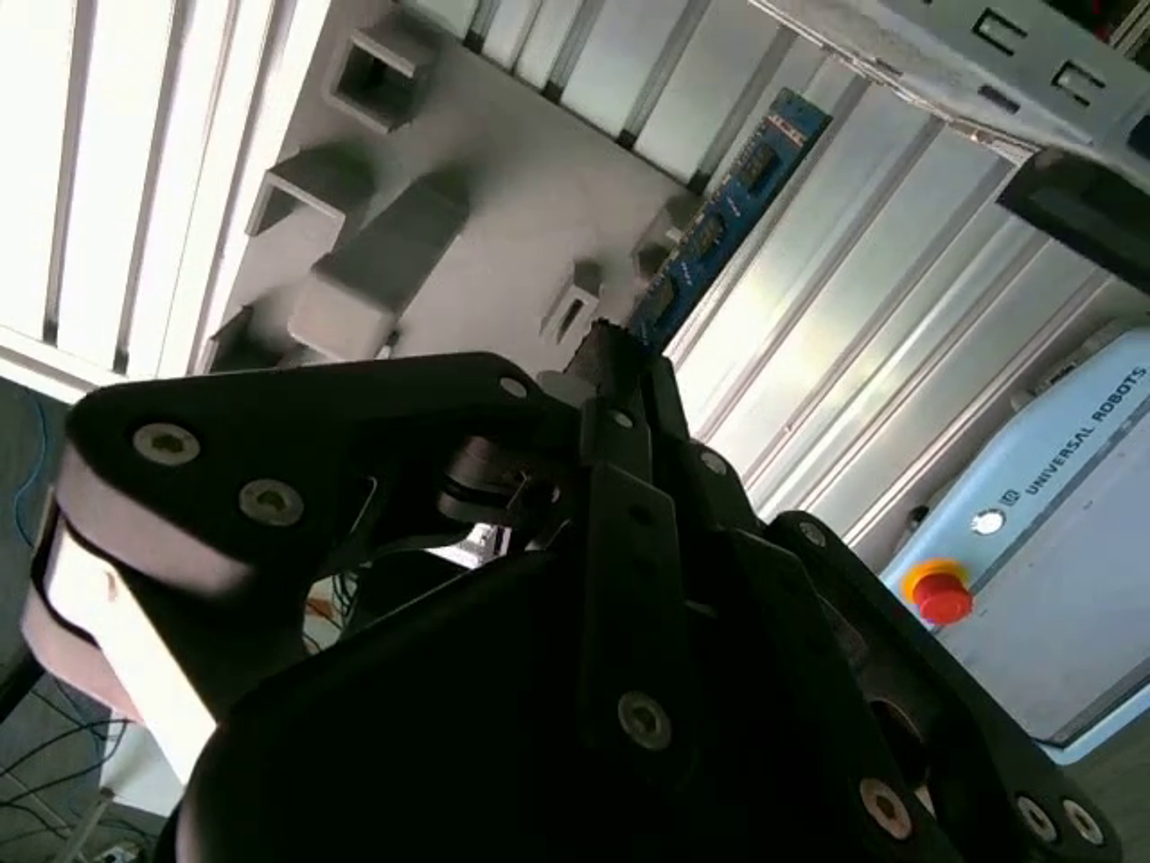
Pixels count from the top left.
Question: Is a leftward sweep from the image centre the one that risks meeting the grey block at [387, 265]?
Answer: yes

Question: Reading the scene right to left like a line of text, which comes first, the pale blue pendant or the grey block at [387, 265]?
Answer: the pale blue pendant

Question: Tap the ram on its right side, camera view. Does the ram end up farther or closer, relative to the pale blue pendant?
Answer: farther

